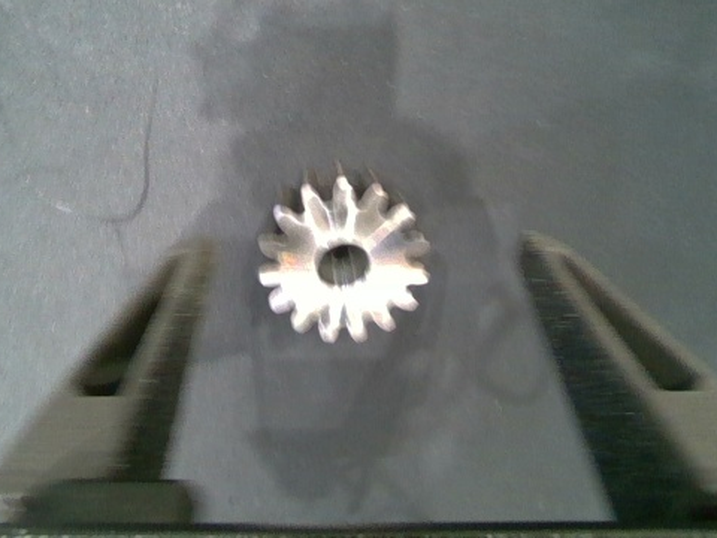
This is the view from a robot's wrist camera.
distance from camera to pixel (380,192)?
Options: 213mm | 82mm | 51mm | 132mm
132mm
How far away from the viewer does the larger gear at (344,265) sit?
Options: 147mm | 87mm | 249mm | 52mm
147mm
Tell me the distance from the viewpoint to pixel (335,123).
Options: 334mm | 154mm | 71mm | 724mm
154mm
